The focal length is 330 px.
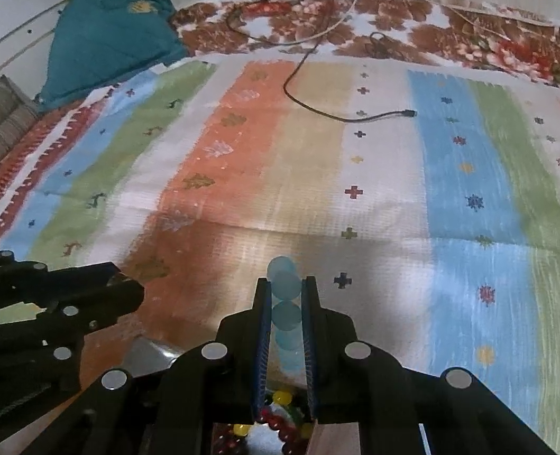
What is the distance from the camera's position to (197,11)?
80.4cm

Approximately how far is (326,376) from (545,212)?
38.2cm

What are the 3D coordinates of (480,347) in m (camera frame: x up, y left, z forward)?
(-0.106, -0.172, 0.228)

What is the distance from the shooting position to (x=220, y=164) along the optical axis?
0.413 m

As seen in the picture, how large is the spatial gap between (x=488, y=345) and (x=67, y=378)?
29.4 cm

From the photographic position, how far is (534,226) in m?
0.286

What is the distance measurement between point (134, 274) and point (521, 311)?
1.275 feet

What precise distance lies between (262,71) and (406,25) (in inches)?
15.20

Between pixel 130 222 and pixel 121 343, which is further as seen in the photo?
pixel 130 222

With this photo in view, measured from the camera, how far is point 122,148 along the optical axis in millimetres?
470

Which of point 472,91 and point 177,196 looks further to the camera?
point 472,91

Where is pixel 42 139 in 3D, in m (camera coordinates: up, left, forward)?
(0.183, 0.518, 0.548)

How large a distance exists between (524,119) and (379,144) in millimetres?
293

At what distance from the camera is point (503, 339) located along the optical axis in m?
0.227

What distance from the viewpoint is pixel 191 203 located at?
0.373 meters

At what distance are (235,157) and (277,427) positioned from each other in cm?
32.4

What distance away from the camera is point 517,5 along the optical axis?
56.0 cm

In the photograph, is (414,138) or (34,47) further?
(34,47)

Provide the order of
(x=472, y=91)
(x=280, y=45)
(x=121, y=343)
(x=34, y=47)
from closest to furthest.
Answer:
(x=121, y=343)
(x=472, y=91)
(x=280, y=45)
(x=34, y=47)

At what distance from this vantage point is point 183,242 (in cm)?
34.0

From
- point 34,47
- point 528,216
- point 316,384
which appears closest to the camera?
point 316,384

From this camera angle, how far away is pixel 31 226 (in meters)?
0.391

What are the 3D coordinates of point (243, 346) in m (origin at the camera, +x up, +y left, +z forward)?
(-0.033, 0.010, 0.085)
